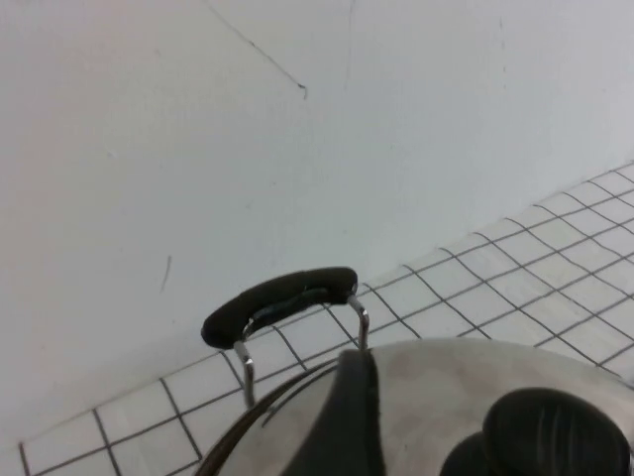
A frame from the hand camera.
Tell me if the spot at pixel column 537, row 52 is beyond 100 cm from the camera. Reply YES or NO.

NO

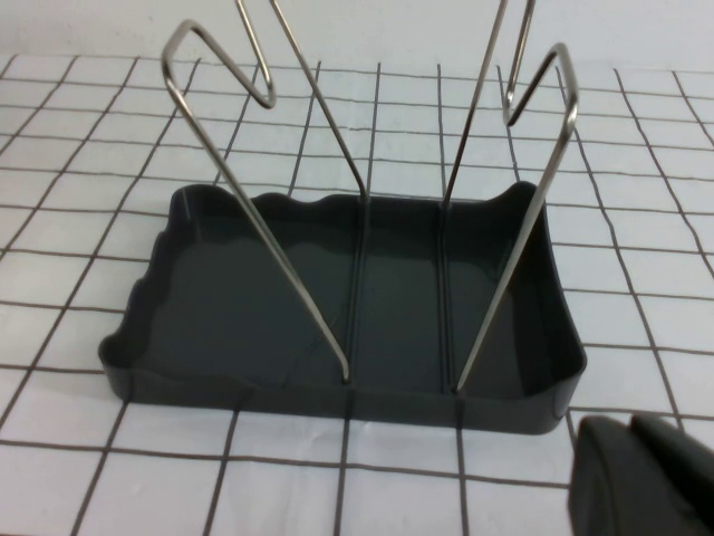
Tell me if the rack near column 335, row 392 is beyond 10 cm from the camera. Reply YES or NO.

YES

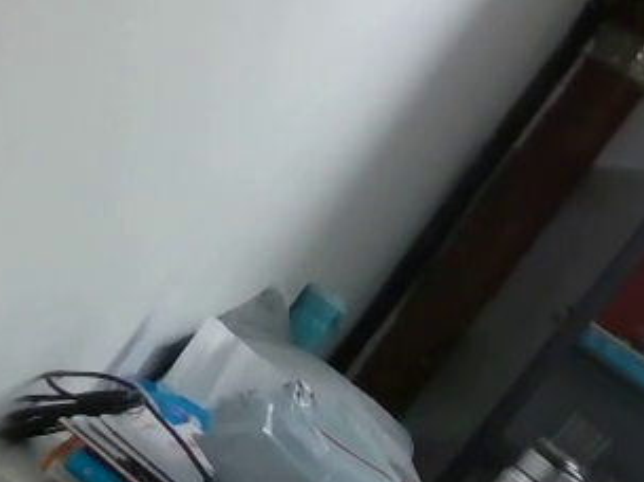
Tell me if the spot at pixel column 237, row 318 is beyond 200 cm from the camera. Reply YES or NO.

NO

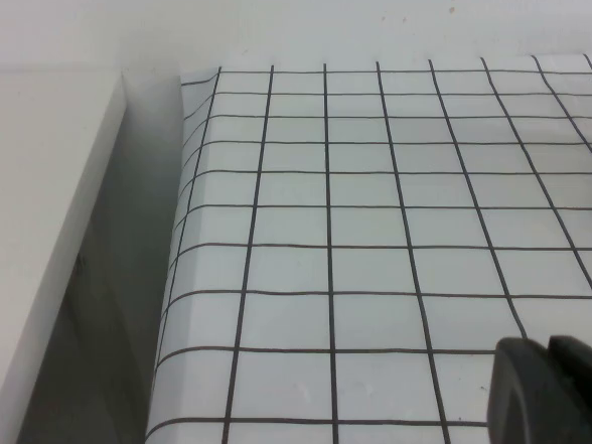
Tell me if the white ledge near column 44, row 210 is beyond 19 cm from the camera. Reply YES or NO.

YES

